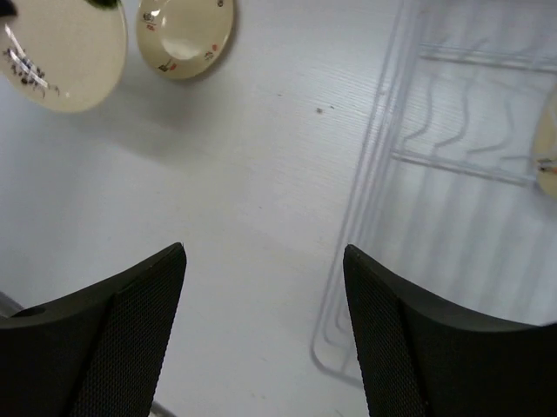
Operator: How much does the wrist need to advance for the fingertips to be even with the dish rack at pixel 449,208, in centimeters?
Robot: 15.2
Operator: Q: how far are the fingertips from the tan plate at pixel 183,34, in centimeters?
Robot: 42.2
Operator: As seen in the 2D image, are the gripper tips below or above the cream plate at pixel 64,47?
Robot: below
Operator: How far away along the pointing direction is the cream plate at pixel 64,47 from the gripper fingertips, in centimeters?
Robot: 26.0
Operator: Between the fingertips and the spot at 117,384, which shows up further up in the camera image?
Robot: the fingertips
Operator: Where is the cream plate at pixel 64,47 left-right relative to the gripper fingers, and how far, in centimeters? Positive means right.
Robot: -21.0
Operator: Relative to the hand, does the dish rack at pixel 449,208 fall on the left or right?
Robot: right
